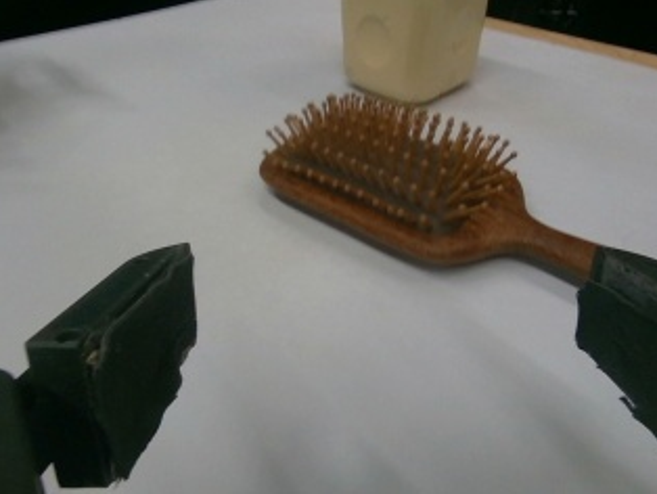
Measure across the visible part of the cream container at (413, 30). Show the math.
Real size ≈ 9.5 cm
Edge pixels: (344, 47), (478, 47)
Size in the image = 478 - 344 = 134 px
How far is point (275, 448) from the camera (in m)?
0.144
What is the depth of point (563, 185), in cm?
24.7
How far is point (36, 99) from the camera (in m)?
0.361
